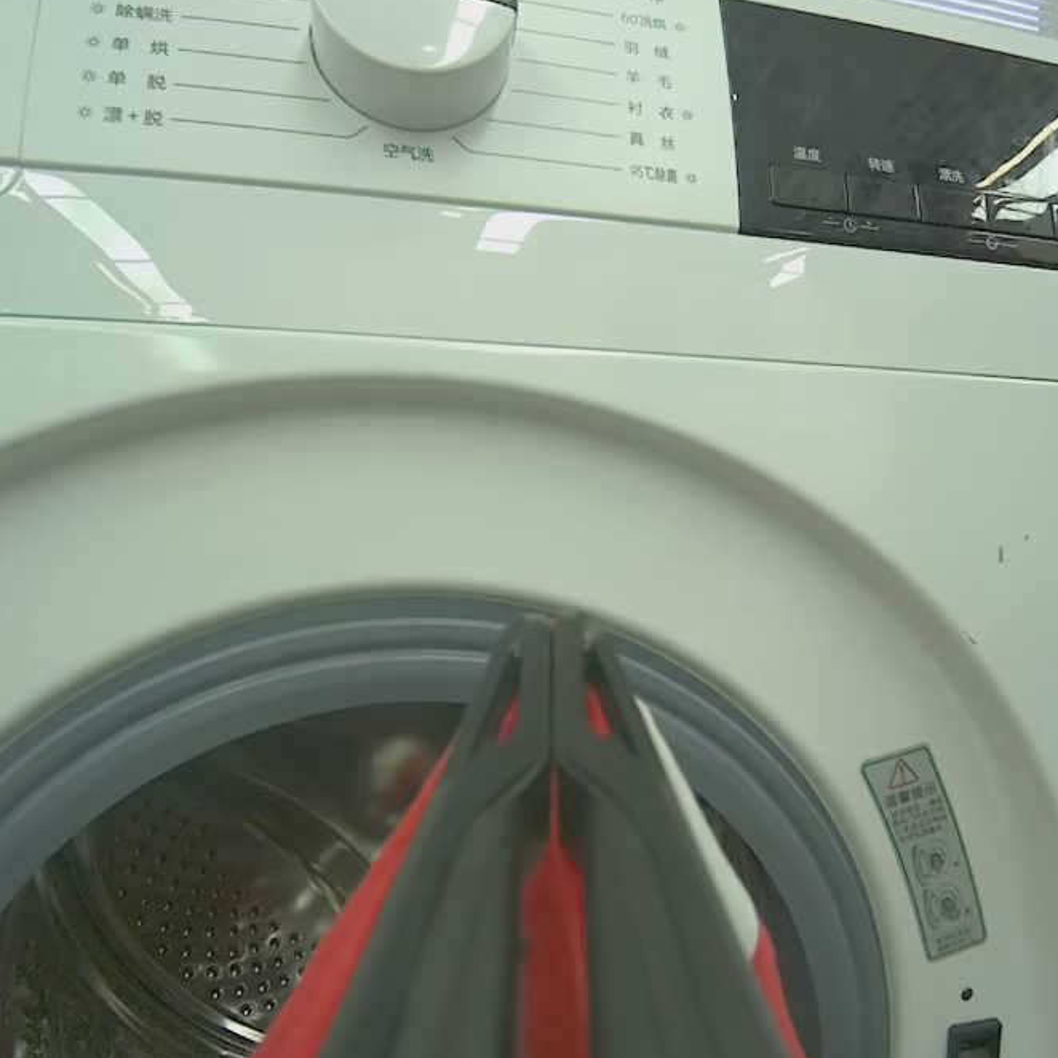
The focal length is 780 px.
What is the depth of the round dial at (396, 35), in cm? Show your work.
Actual size ≈ 5.2 cm
Edges: (310, 35), (515, 35)
Size in the image = 515 − 310 = 205 px
Depth = focal length × actual size ÷ size in the image = 780 × 5.2 ÷ 205 = 19.8 cm
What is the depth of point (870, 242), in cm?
23.4
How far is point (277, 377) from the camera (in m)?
0.19
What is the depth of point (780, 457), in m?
0.22
